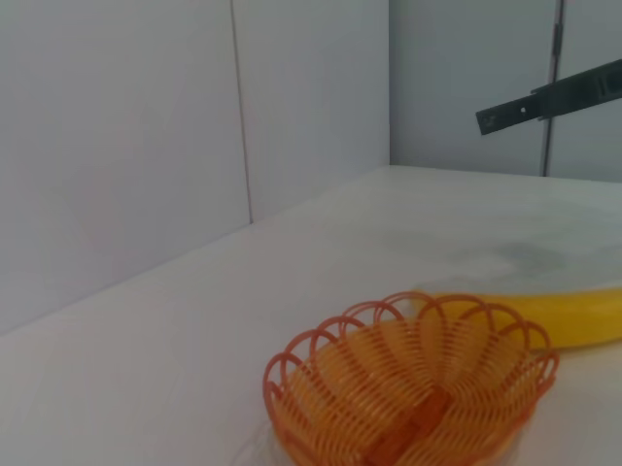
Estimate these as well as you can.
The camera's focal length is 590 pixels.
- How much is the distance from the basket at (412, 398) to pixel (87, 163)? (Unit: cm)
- 34 centimeters
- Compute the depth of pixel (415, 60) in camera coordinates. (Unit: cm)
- 95 centimeters
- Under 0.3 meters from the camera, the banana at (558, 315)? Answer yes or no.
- no
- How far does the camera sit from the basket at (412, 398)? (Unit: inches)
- 13 inches
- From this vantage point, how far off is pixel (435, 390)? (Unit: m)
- 0.34 meters
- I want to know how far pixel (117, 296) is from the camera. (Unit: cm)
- 54 centimeters
